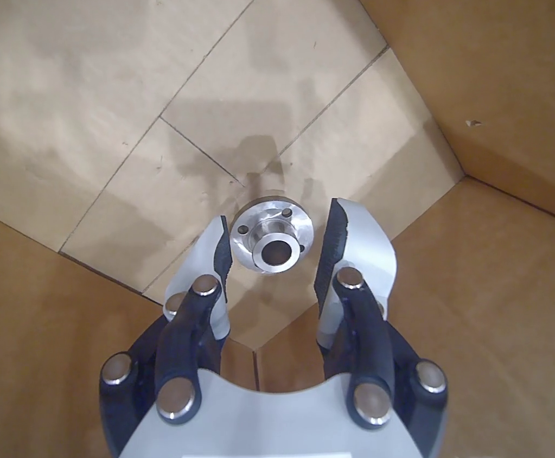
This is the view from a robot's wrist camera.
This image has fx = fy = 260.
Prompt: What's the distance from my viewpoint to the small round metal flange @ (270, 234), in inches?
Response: 5.9 in

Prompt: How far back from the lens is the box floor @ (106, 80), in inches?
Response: 4.6 in

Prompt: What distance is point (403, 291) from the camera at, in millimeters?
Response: 164 mm

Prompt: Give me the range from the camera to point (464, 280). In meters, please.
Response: 0.142 m

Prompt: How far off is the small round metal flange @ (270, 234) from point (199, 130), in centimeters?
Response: 6.8 cm

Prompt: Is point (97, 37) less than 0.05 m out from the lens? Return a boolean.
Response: false

